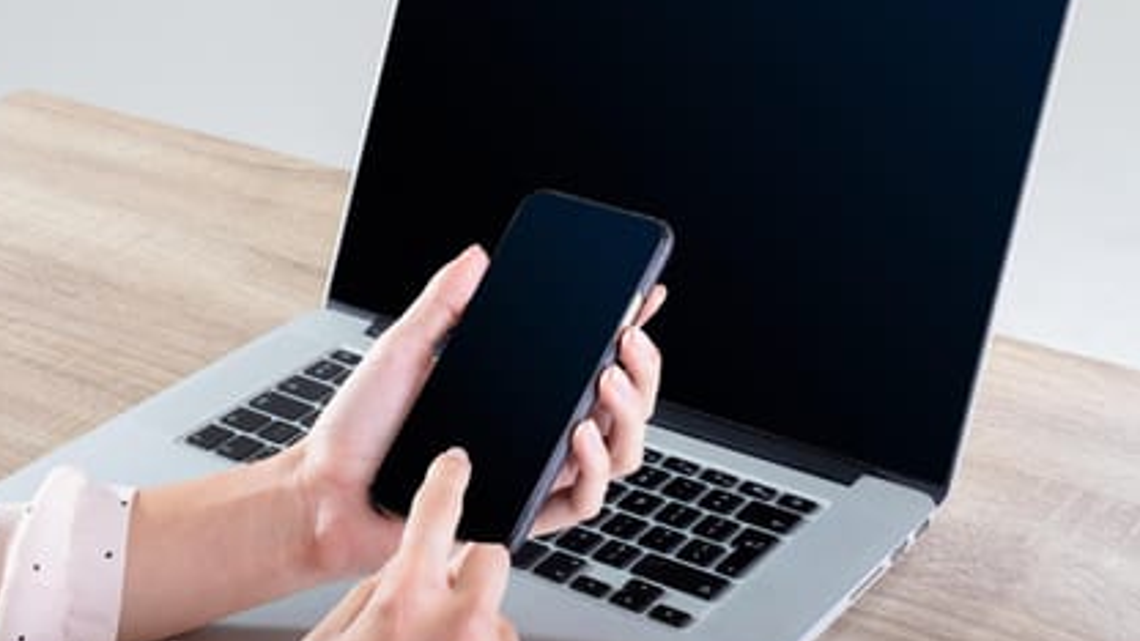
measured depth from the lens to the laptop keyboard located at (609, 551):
1.20m
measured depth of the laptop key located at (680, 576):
1.19m
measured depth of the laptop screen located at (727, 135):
1.32m
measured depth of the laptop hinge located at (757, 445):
1.30m
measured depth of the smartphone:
1.17m
